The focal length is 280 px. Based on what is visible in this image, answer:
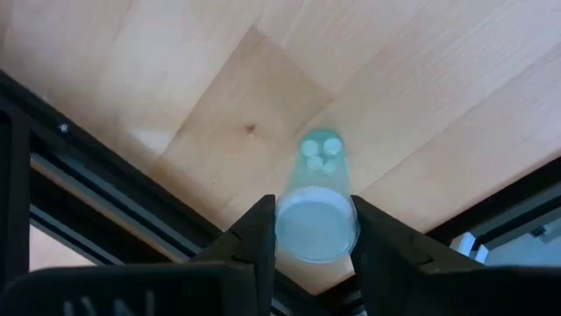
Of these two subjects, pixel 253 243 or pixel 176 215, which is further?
pixel 176 215

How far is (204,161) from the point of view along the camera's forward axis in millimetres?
161

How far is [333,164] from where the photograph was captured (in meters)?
0.131

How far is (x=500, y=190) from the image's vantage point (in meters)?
0.141

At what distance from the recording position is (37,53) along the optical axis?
5.71 inches

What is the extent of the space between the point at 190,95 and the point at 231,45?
0.034m

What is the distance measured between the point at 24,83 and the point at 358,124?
0.182 meters

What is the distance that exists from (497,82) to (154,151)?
0.172m

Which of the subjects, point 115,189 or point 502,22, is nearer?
point 502,22

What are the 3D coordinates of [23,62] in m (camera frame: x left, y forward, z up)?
(0.137, 0.149, 0.052)

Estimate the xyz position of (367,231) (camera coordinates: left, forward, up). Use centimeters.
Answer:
(-2.4, 8.2, -2.0)

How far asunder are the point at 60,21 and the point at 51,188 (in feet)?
0.370

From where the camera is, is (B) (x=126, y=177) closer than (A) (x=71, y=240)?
Yes

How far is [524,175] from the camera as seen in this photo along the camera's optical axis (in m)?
0.135

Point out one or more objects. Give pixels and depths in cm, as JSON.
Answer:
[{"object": "pale greenish bottle", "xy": [316, 208], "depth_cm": 8.7}]

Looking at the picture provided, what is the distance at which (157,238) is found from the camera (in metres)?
0.183

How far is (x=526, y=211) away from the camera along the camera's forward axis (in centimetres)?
13.8

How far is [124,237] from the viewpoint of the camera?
0.679 ft
